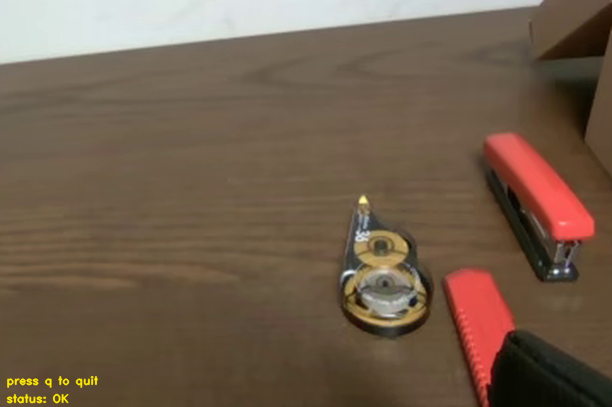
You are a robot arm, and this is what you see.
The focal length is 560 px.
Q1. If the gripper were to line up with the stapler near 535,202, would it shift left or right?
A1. right

